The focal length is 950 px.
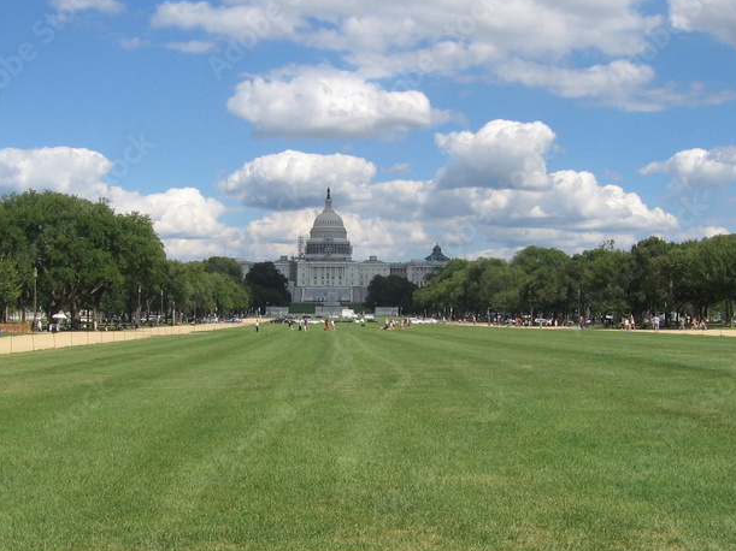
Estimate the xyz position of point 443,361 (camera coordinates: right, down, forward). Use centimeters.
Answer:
(304, 348, 3805)

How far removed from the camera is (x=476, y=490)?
11.1 meters

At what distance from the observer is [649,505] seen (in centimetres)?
1012

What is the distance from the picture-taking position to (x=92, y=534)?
915cm

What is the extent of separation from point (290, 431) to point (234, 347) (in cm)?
4111

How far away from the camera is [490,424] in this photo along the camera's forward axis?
1711 cm

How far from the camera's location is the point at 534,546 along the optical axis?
8548 mm

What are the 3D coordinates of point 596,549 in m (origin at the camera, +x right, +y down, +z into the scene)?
(2.04, 2.45, 8.43)

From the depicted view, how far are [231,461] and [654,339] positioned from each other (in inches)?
2190

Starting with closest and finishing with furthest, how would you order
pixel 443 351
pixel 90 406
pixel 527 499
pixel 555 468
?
pixel 527 499 < pixel 555 468 < pixel 90 406 < pixel 443 351

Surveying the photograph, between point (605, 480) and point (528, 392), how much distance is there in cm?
1168

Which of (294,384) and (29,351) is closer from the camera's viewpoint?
(294,384)

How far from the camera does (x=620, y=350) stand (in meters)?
46.1

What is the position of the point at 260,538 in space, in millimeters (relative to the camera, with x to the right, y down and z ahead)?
(-1027, 2524, 8985)

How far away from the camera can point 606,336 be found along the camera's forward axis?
74621mm

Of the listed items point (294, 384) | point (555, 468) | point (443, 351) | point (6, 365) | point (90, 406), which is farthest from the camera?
point (443, 351)

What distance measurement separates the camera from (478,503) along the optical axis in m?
10.4

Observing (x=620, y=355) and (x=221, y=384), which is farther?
(x=620, y=355)

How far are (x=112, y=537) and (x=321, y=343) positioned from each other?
2187 inches

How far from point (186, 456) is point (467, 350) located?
34.7 meters

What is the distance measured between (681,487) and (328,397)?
12.9m

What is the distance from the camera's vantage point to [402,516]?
32.3 feet
